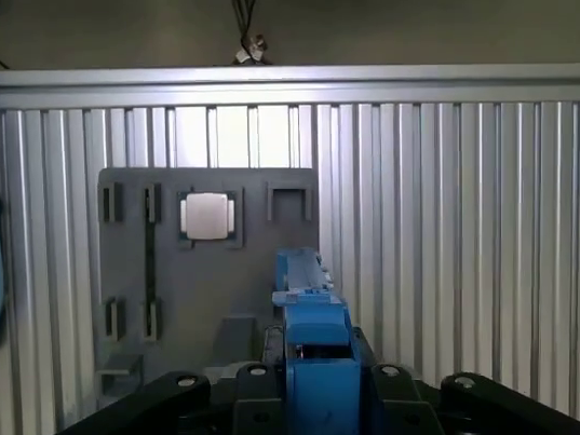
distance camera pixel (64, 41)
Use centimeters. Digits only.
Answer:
117.7
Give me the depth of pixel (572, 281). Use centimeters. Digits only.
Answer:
43.1
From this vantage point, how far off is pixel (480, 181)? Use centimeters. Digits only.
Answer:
41.9
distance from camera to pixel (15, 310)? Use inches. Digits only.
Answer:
15.9
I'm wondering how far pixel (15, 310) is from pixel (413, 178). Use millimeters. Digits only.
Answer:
406
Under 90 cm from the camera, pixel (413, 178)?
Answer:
yes
